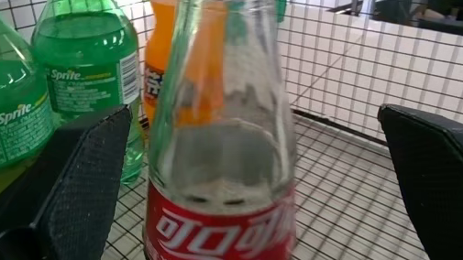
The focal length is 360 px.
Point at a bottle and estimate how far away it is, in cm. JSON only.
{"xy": [219, 233], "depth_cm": 10.9}
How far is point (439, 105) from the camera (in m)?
0.400
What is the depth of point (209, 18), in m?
0.099
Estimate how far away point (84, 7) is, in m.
0.201
